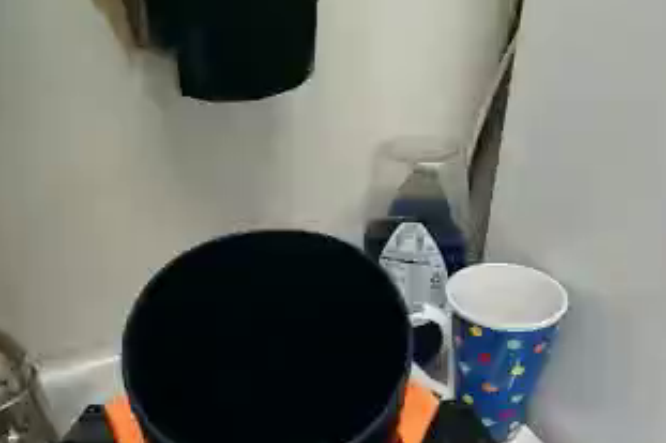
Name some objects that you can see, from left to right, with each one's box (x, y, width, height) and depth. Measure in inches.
dish soap bottle: [364, 139, 109, 227], 16.2 in
blue paper cup: [413, 263, 154, 180], 15.2 in

